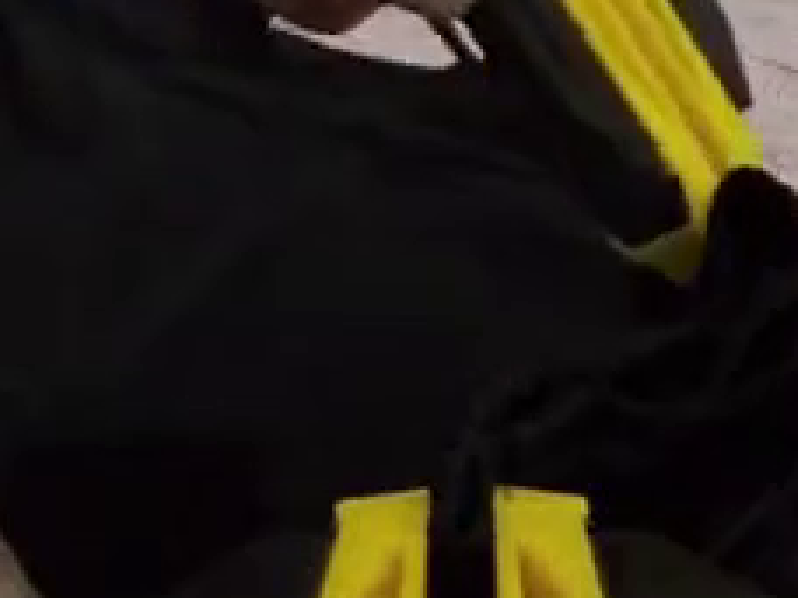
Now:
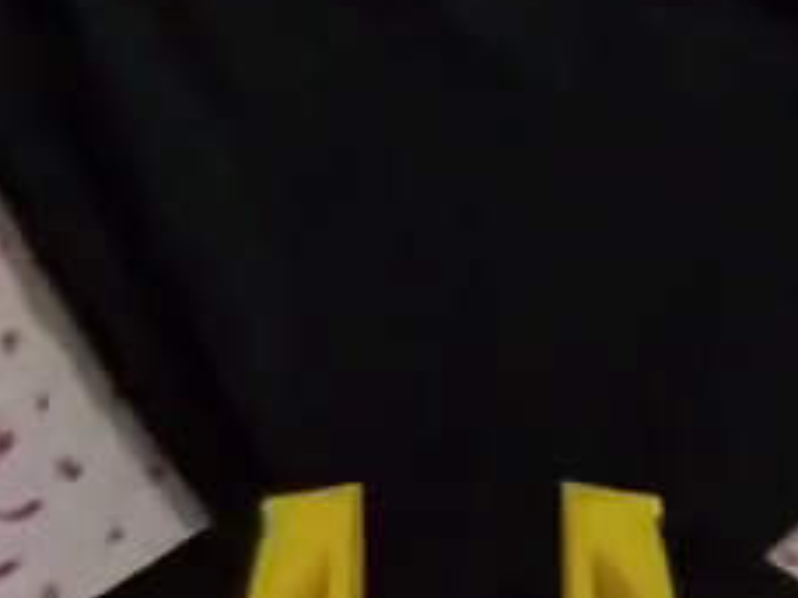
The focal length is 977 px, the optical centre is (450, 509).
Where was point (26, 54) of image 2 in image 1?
[26, 412]
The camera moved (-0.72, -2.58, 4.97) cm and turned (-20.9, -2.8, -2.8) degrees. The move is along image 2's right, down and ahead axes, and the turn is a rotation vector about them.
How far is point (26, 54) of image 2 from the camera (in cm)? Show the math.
In image 1: (26, 412)
Lens distortion: too large to triangulate
Depth by eye ≈ 27.0 cm
